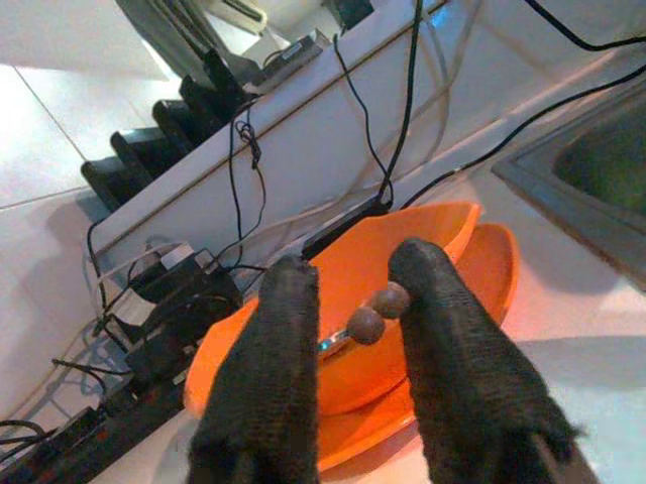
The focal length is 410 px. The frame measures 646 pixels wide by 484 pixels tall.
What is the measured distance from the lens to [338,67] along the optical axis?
0.522m

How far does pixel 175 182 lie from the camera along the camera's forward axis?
0.631 metres

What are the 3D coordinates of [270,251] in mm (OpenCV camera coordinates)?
(-89, 13, 641)

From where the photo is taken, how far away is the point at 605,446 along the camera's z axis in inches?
5.27

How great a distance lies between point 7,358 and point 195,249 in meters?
0.288

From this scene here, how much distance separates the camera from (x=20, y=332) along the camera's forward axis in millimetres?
564

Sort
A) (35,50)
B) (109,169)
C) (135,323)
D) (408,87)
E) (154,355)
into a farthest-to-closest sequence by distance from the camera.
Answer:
(35,50) → (109,169) → (135,323) → (408,87) → (154,355)

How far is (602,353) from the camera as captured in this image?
16.5 centimetres

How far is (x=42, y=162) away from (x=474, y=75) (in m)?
0.742

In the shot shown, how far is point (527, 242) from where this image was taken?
11.18 inches

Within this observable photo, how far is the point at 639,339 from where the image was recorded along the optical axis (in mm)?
161

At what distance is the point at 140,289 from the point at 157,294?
0.029 meters

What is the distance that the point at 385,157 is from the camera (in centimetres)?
55.6

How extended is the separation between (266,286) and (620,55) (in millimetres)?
579

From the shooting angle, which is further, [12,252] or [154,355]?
[12,252]

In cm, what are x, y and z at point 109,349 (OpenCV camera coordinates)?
(-34.0, 16.7, 63.2)

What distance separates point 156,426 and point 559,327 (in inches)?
14.59

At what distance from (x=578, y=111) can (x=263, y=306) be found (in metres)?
0.543

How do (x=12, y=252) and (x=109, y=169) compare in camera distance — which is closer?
(x=12, y=252)

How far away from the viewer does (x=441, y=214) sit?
9.85 inches

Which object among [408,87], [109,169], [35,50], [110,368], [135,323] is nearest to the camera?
[408,87]

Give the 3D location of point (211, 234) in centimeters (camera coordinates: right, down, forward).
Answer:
(-18.7, -1.5, 65.9)

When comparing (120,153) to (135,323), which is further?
(120,153)
